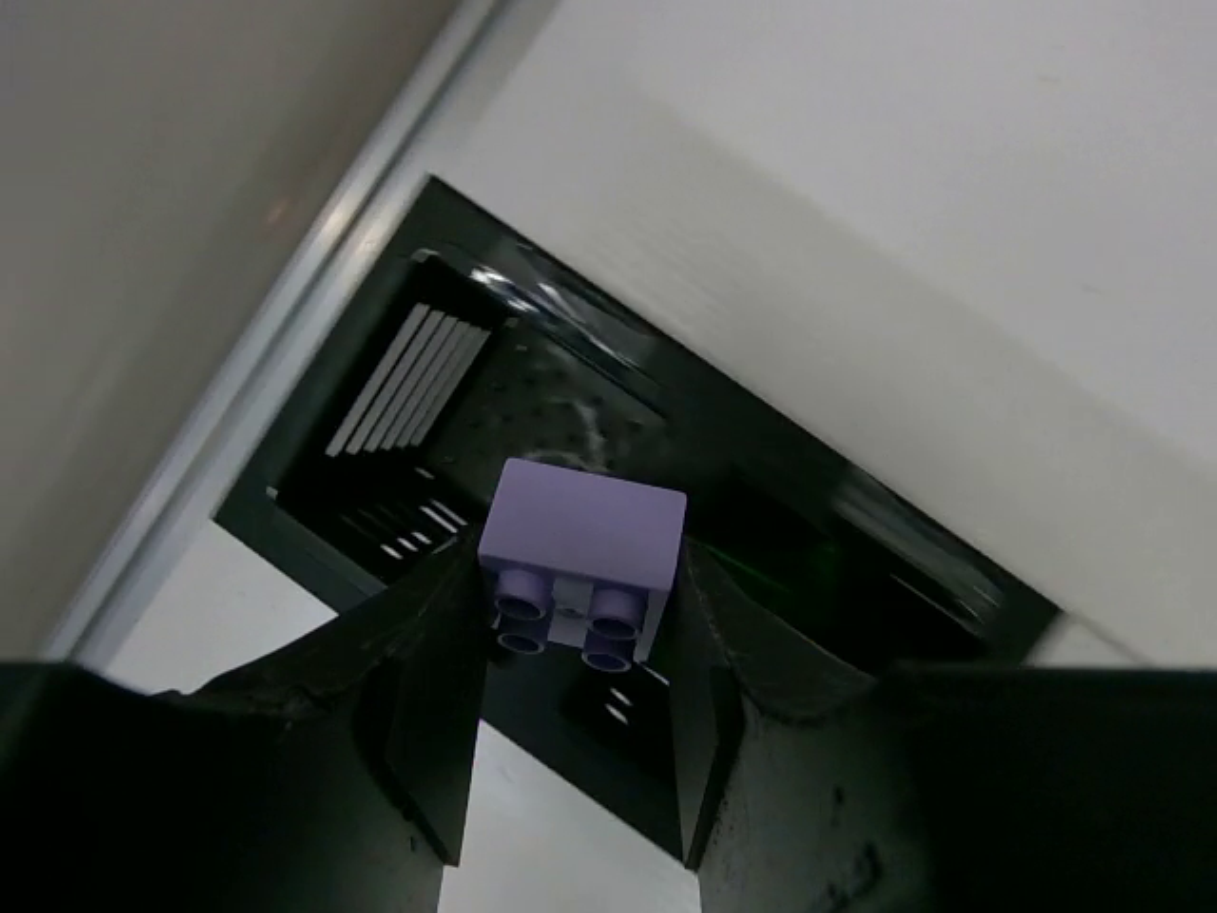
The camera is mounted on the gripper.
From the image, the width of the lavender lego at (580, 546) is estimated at 31 mm.
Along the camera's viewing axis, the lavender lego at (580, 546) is 120 mm out.
